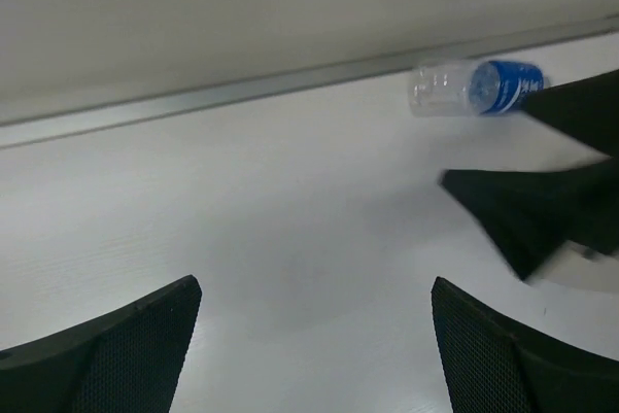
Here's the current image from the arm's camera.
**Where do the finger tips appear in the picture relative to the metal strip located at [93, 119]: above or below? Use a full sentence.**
The finger tips appear below the metal strip located at [93, 119] in the picture.

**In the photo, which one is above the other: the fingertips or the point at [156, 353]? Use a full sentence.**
In the photo, the fingertips are above the point at [156, 353].

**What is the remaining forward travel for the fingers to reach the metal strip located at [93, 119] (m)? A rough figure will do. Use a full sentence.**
The metal strip located at [93, 119] lies ahead of the gripper tips, along the gripper axis, by 0.27 m.

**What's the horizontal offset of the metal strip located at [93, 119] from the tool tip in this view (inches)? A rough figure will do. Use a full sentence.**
The left/right displacement of the metal strip located at [93, 119] relative to the tool tip is 10 in to the left.

